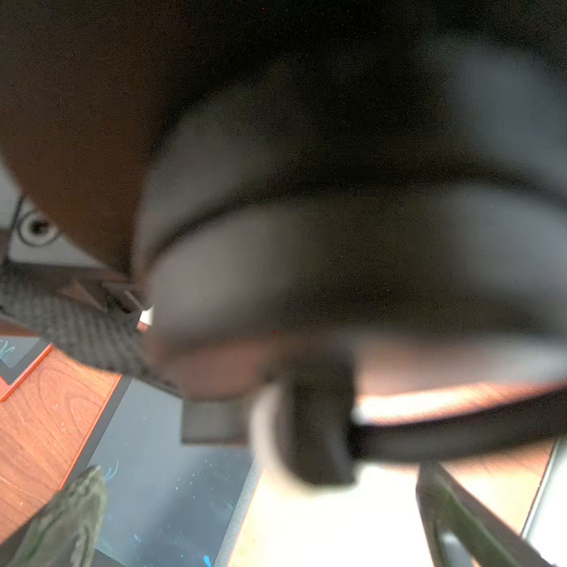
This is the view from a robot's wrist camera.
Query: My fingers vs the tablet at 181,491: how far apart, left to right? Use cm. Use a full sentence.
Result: The lateral move that lines the hand up with the tablet at 181,491 is 6.4 cm left.
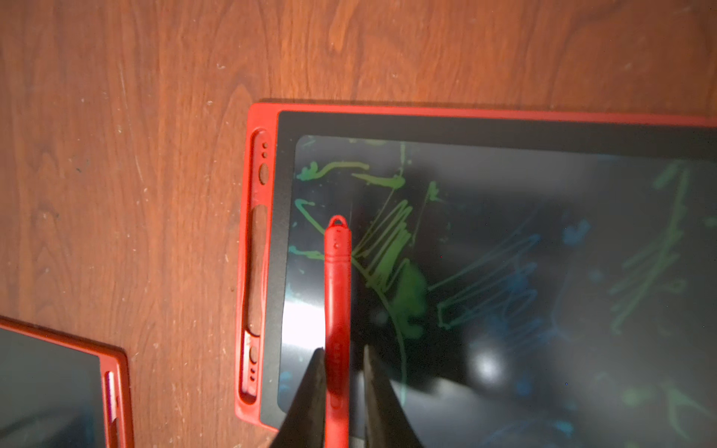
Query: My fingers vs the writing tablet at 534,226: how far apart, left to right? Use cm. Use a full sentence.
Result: The lateral move that lines the hand up with the writing tablet at 534,226 is 6.4 cm right.
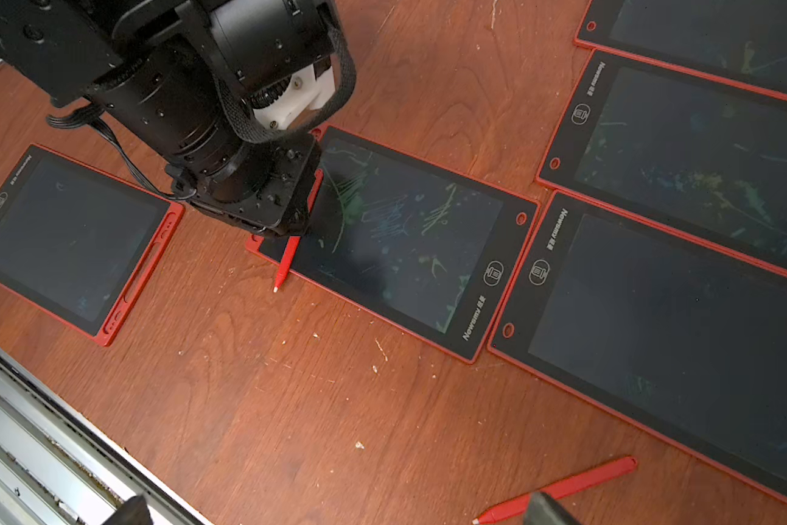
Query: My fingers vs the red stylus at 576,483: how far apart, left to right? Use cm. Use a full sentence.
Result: The lateral move that lines the hand up with the red stylus at 576,483 is 15.7 cm right.
